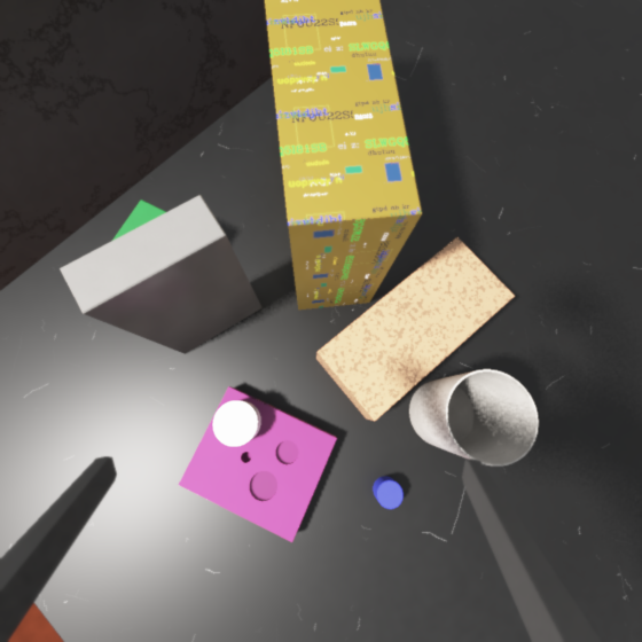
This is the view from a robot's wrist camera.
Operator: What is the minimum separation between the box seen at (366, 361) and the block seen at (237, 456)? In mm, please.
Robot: 35mm
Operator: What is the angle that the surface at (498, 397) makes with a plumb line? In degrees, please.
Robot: 1°
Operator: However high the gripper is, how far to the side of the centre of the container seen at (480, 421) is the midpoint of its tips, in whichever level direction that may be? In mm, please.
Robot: 143mm
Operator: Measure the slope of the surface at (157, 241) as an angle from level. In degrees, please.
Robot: 0°
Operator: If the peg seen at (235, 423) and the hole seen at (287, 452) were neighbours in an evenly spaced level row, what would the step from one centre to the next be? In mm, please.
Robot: 53mm
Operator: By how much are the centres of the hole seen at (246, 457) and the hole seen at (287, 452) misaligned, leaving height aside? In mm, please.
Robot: 38mm
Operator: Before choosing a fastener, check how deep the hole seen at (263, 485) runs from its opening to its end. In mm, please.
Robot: 4mm
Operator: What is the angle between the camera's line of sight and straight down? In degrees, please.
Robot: 13°
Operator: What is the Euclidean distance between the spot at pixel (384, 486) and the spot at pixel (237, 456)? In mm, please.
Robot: 140mm
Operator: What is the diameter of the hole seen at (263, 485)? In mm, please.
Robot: 26mm
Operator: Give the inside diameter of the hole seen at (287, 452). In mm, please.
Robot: 22mm
